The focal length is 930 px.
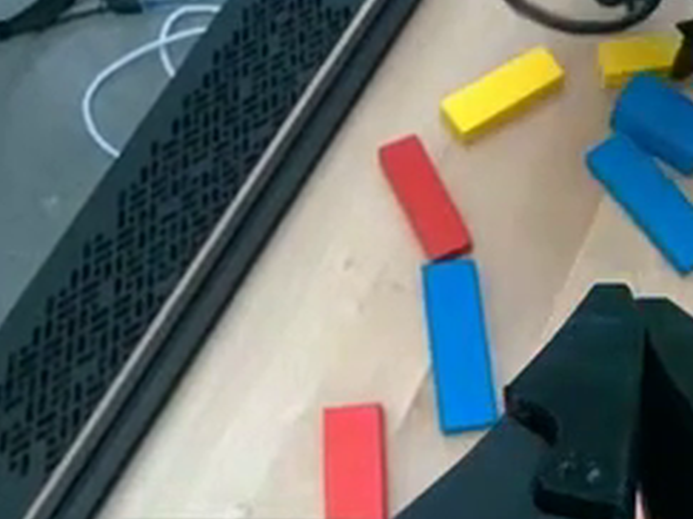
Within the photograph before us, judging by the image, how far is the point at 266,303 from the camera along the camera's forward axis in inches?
20.85

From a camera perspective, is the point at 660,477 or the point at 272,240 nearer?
the point at 660,477

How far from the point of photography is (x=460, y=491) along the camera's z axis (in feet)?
0.208

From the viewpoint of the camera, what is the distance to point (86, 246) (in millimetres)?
862

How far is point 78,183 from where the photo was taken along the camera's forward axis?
1547 mm

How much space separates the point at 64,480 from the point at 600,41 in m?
0.388

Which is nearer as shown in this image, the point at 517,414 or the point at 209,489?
the point at 517,414

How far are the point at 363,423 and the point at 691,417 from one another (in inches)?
16.41

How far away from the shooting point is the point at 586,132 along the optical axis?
54.6 centimetres

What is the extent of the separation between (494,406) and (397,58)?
8.95 inches

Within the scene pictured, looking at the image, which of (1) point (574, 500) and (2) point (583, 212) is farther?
(2) point (583, 212)

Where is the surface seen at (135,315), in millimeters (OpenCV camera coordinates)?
(-168, 44, 834)

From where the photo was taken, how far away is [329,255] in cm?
53.6

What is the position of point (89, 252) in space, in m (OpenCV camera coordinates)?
(-0.211, -0.009, 0.860)

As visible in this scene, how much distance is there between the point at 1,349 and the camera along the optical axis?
83.8cm

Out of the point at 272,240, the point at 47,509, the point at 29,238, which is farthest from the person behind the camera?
the point at 29,238

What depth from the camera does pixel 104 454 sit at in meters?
0.501

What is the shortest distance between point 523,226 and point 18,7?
1357 millimetres

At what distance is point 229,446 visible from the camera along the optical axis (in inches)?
19.89

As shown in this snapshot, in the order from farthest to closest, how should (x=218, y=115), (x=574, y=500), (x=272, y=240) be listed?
(x=218, y=115), (x=272, y=240), (x=574, y=500)

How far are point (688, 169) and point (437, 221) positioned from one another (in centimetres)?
15.2

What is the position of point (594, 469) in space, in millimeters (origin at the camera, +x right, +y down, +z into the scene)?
(17, 15, 64)

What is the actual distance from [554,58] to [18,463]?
52.5cm
